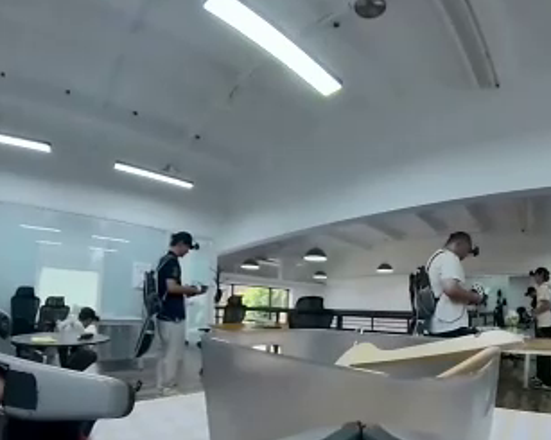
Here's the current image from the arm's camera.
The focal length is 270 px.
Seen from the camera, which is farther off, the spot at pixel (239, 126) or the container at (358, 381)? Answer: the spot at pixel (239, 126)
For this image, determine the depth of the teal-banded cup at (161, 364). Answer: can't see any teal-banded cup
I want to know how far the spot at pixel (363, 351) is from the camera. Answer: 0.35 m
